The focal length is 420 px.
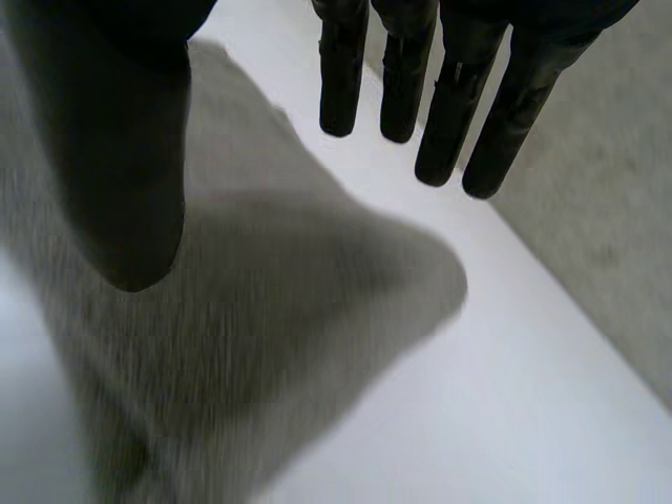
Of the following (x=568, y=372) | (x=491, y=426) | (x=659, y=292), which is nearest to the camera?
(x=491, y=426)

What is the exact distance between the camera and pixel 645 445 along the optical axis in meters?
0.416

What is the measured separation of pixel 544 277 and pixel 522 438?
1.082 ft

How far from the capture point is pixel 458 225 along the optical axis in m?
0.504

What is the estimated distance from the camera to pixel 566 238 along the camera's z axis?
583mm

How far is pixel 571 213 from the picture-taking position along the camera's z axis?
575 mm

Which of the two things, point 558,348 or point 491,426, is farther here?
point 558,348

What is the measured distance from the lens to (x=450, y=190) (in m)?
0.568

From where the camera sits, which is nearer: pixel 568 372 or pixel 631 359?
pixel 568 372

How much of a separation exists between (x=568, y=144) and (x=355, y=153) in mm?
321

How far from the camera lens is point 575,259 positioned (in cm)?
57.9

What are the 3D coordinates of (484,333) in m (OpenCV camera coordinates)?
(0.135, 0.075, 0.367)

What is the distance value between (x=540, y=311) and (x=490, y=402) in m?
0.218

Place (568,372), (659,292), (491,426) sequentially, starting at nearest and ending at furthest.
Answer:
(491,426) → (568,372) → (659,292)

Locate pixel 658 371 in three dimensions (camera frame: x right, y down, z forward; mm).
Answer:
(427, 161, 536)

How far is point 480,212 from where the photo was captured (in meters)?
0.589

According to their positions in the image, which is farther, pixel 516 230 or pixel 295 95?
pixel 516 230

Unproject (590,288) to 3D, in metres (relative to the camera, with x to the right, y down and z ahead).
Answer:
(0.360, 0.055, 0.572)

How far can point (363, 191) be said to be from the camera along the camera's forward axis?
16.32 inches

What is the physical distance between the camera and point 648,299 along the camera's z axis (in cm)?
53.4

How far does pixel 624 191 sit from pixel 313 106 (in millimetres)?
416

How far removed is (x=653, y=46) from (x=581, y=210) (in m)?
0.210

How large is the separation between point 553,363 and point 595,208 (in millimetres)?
258
